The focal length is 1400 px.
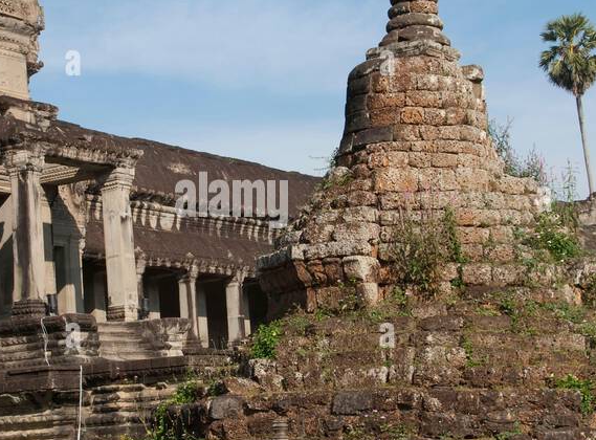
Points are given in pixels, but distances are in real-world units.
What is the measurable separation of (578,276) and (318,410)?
3.73 meters

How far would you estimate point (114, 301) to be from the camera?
1105 inches

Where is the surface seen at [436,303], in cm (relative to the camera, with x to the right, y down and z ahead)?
(133, 81, 1362)

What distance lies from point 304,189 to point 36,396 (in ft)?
88.3

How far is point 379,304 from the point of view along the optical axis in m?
13.8

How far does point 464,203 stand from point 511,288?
38.1 inches

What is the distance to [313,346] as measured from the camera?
13.4 metres

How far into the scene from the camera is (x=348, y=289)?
45.7 feet

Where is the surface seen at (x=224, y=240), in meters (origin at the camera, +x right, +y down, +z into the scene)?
(-2.18, 0.61, 41.60)

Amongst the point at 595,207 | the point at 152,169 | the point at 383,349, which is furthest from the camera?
the point at 595,207

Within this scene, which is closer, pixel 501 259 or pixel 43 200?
pixel 501 259

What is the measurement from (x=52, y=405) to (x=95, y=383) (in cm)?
91

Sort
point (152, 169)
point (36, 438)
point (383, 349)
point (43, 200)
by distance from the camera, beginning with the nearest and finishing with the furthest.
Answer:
1. point (383, 349)
2. point (36, 438)
3. point (43, 200)
4. point (152, 169)

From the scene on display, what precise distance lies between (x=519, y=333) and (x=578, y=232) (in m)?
2.76

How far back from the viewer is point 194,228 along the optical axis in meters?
40.6

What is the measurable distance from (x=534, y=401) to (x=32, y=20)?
2191cm

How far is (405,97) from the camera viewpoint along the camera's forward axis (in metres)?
14.5

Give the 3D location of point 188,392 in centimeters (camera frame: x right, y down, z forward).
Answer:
(-116, 181, 1468)

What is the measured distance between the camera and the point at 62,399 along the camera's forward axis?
21145 millimetres

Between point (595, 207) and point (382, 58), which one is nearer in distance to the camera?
point (382, 58)

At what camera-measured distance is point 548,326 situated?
43.8 feet

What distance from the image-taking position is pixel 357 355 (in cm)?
1310
